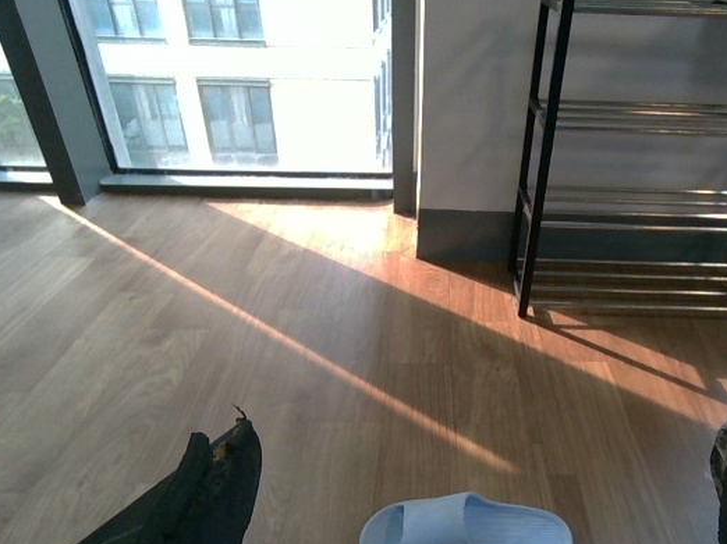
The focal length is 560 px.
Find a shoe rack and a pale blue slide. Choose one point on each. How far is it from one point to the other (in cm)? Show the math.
Shoe rack: pixel (550, 281), depth ≈ 116.8 cm
Pale blue slide: pixel (454, 537), depth ≈ 60.9 cm
Gap across the image ≈ 39.4 cm
Depth gap = 116.8 - 60.9 = 55.9 cm
Total distance = √(gap across the image² + depth gap²) = √(39.4² + 55.9²) = 68.4 cm
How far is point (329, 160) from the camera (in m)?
1.705
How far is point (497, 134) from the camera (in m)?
1.107
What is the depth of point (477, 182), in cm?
116.4
